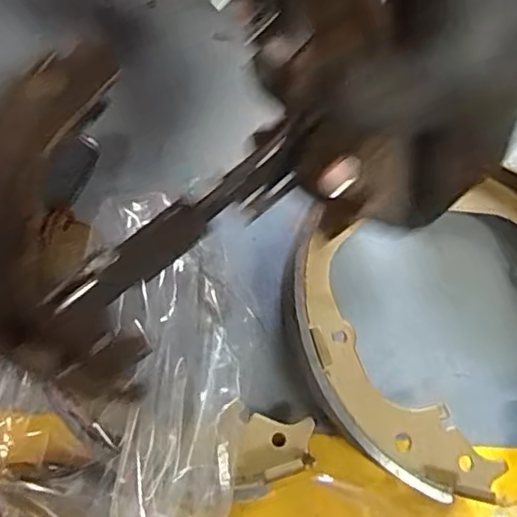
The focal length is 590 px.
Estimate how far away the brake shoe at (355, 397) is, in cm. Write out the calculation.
Opposite edges: (311, 216), (494, 501)
True size across the view ≈ 23.2 cm
Apparent size = sqrt((494 - 311)^2 + (501 - 216)^2) = 339 px
Distance from the camera = focal length * true size / apparent size = 590 * 23.2 / 339 = 40.4 cm
